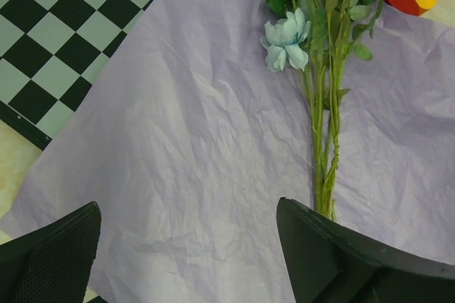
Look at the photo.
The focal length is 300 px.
Measured only along the gripper's pointing direction, how far away from the fingertips is the bouquet, in cm?
Answer:
26.8 cm
With a tolerance of 5.1 cm, is the gripper pointed at the purple paper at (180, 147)?
Answer:
No
Along the direction of approach, how far does the purple paper lie ahead of the tips, in cm?
Answer:
15.2 cm
How far to the side of the end effector does the bouquet lie, in cm?
Answer:
Right 14.3 cm
